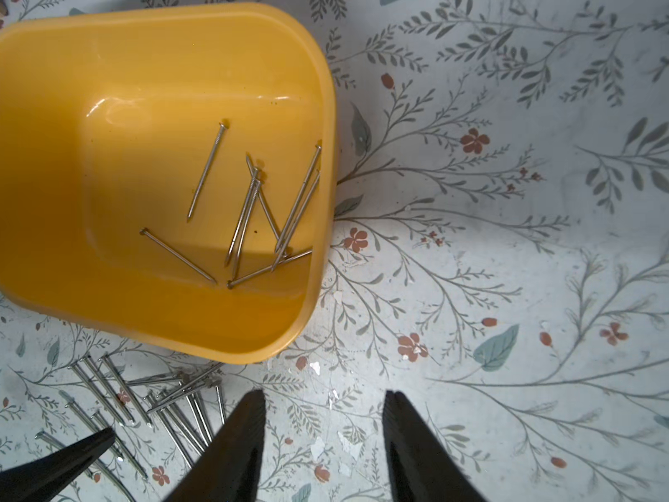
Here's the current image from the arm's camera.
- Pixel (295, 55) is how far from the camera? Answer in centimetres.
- Approximately 14.5 cm.
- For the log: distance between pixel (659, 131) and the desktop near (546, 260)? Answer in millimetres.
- Approximately 82 mm.
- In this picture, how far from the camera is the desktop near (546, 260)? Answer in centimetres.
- Approximately 16.9 cm.
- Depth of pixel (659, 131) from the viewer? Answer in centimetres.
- Approximately 15.2 cm.
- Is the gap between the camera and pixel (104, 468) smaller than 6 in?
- No.
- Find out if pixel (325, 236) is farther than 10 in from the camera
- No.
